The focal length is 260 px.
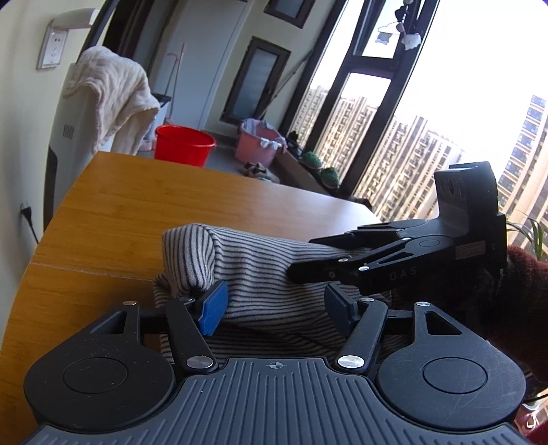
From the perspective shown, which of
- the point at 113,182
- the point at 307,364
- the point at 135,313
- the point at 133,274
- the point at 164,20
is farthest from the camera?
the point at 164,20

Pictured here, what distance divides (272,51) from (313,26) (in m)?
0.55

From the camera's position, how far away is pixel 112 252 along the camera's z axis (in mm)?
197

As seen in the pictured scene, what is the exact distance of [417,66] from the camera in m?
1.18

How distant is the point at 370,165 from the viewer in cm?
151.6

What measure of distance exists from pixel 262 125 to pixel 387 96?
4.215 feet

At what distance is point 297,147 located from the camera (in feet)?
7.56

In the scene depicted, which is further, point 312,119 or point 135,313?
point 312,119

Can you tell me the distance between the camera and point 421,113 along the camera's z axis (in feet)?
3.94

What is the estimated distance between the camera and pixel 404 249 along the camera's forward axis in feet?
0.58

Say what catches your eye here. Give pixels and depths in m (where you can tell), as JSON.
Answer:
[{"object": "grey-and-black striped garment", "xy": [253, 266]}, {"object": "wooden table", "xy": [144, 212], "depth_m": 0.263}]

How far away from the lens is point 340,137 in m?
1.85

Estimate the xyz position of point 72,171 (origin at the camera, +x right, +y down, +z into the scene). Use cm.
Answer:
(-37.9, -10.2, 36.1)

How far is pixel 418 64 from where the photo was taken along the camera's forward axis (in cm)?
117.3

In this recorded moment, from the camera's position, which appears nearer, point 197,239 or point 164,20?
point 197,239

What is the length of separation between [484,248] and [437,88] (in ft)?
4.76

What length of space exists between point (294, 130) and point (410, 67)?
1.50m

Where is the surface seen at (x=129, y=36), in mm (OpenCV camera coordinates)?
(-875, -1148, 1040)
